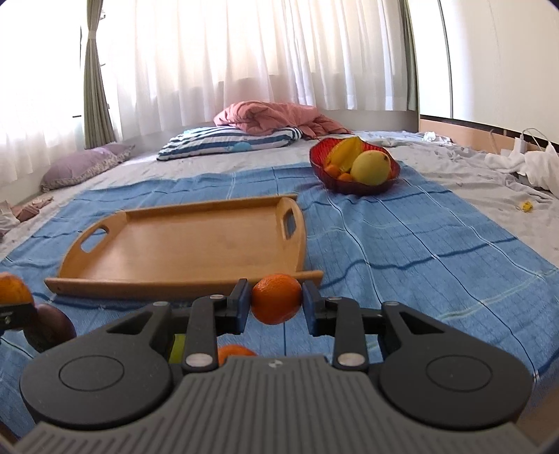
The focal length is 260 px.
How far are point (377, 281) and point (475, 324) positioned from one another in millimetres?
121

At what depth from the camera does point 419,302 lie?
225mm

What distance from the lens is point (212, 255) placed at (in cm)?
34.4

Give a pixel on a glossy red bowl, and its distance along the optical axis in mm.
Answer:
(353, 185), 523 mm

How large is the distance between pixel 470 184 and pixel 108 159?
177.7 cm

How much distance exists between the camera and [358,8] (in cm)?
131.7

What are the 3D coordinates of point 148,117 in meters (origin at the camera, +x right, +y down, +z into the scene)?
(-0.916, -0.751, 1.598)

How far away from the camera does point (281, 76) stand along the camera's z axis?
1575 mm

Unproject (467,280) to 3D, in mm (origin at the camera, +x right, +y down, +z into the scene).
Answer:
(223, 67, 239)

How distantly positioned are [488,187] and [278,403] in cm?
71.7

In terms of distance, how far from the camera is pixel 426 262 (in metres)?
0.29

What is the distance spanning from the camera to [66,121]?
1212 millimetres

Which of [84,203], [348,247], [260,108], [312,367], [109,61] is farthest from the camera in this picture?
[109,61]

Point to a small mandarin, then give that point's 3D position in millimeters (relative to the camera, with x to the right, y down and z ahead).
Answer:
(276,298), at (0, 38, 128)

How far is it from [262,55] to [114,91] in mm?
1107

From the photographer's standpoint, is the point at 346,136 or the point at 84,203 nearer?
the point at 84,203

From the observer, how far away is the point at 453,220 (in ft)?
1.20

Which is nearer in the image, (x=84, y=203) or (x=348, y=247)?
(x=348, y=247)

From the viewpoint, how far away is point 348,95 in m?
1.60
